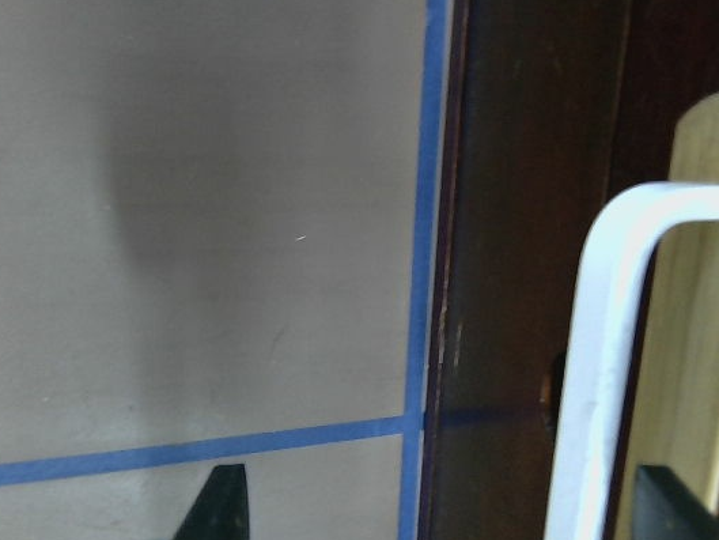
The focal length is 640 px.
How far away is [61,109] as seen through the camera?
0.815 feet

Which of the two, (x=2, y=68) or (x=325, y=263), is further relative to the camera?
(x=325, y=263)

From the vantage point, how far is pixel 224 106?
0.265 m

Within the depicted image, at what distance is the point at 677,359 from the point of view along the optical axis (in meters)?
0.154

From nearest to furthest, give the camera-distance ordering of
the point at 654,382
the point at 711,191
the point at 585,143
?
the point at 711,191
the point at 654,382
the point at 585,143

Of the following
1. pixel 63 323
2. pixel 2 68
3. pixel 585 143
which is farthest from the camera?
pixel 63 323

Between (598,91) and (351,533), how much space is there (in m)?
0.251

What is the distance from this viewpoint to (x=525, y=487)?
24.5cm

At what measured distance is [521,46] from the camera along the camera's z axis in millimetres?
231

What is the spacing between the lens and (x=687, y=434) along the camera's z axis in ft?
0.497

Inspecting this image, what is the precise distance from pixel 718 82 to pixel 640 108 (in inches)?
1.03

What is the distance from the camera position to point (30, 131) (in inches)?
9.75

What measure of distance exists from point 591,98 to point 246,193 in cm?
14.7

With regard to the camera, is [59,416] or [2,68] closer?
[2,68]

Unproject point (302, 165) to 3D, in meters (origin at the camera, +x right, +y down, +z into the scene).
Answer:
(-0.025, -0.046, 0.280)

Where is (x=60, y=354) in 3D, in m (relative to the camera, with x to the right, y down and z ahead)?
(-0.125, 0.035, 0.271)

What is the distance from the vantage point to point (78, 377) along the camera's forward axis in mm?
275

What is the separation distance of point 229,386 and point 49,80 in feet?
0.482

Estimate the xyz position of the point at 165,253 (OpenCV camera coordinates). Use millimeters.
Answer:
(-82, -7, 273)

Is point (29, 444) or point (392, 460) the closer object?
point (29, 444)

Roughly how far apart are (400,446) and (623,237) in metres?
0.218

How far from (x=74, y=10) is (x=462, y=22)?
0.501 feet

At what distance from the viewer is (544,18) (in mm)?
216
